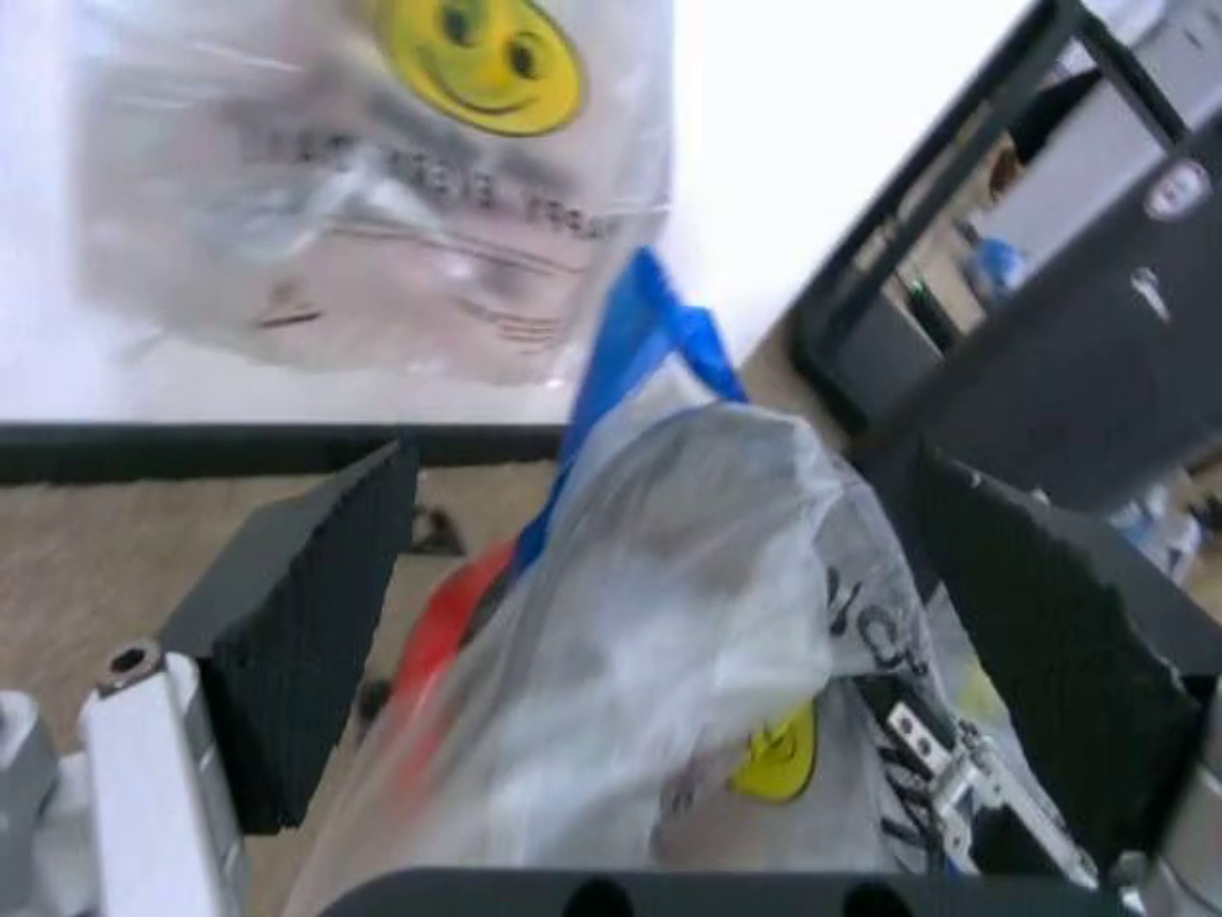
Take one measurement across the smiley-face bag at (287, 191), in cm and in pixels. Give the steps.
Real size ≈ 31.3 cm
Edge pixels: (81, 191), (667, 191)
Apparent size = 667 − 81 = 586 px
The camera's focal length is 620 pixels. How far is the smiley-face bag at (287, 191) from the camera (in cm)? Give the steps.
Depth = focal length × real size ÷ apparent size = 620 × 31.3 ÷ 586 = 33.1 cm
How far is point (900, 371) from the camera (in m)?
1.316
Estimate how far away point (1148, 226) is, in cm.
59.3
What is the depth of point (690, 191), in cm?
52.4
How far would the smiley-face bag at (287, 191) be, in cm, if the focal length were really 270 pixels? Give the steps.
Depth = focal length × real size ÷ apparent size = 270 × 31.3 ÷ 586 = 14.4 cm
